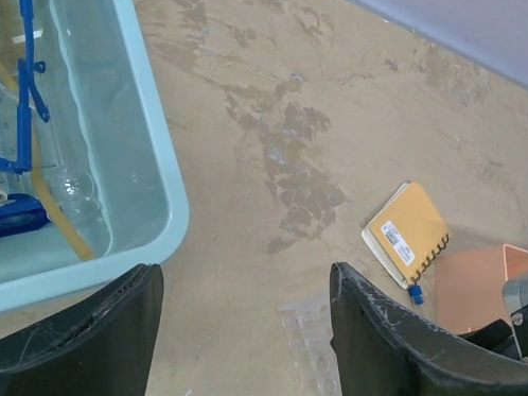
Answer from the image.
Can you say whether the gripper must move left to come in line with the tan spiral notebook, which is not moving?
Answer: no
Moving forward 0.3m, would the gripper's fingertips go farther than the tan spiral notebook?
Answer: yes
